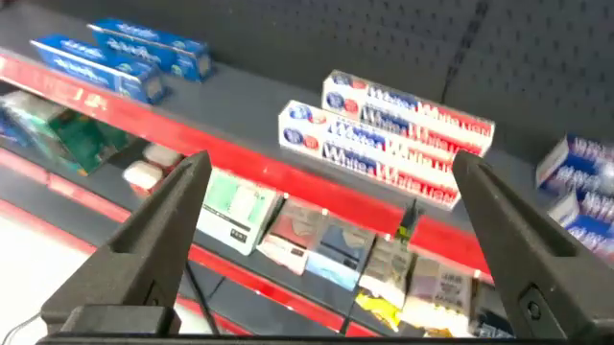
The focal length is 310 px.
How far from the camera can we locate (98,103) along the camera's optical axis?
46.0 centimetres

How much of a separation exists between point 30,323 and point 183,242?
1.38 meters

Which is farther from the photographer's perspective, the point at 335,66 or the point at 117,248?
the point at 335,66

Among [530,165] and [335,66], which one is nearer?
[530,165]

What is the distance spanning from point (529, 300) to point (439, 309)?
24.26 inches

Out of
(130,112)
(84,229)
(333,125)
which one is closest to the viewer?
(333,125)

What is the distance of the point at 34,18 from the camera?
617 millimetres

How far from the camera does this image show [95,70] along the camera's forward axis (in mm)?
427

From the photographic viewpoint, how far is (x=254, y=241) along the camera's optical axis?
0.73 meters

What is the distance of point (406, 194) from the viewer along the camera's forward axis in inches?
13.87

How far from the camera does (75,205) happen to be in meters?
1.20

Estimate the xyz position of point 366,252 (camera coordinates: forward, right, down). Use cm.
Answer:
(71.3, 14.5, 17.6)

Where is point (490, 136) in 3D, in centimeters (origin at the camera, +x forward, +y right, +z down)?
(36.7, 21.8, -4.3)

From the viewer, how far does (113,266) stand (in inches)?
2.90

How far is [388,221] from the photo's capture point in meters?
0.36

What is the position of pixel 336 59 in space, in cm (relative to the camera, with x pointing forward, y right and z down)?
(55.4, 6.0, -19.8)

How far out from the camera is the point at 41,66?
0.49 metres

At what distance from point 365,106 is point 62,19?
619mm

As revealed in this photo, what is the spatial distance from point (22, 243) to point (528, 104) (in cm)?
161.6

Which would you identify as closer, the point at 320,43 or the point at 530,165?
the point at 530,165

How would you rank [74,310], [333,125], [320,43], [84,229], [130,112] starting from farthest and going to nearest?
1. [84,229]
2. [320,43]
3. [130,112]
4. [333,125]
5. [74,310]

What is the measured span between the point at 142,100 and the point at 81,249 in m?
1.05

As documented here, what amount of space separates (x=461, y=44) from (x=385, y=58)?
12.1 cm
